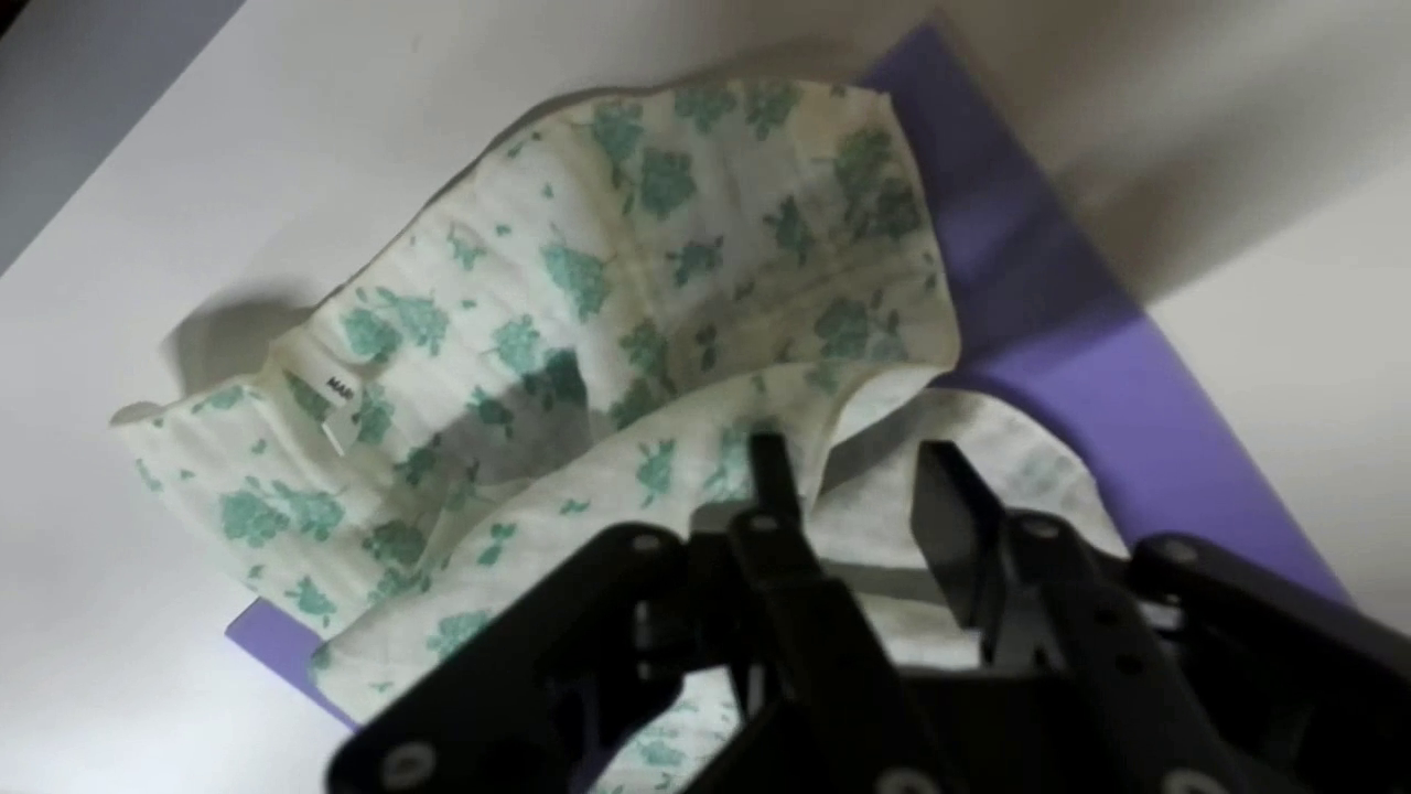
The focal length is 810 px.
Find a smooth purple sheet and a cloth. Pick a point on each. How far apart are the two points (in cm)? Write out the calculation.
Smooth purple sheet: pixel (1070, 354), depth ≈ 18.5 cm
Cloth: pixel (658, 293), depth ≈ 17.8 cm
Offset across the image ≈ 9.5 cm
Depth offset = 18.5 - 17.8 = 0.7 cm
Total distance = √(offset across the image² + depth offset²) = √(9.5² + 0.7²) = 9.5 cm
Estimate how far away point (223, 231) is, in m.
0.192
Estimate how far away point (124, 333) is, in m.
0.207
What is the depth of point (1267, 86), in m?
0.158
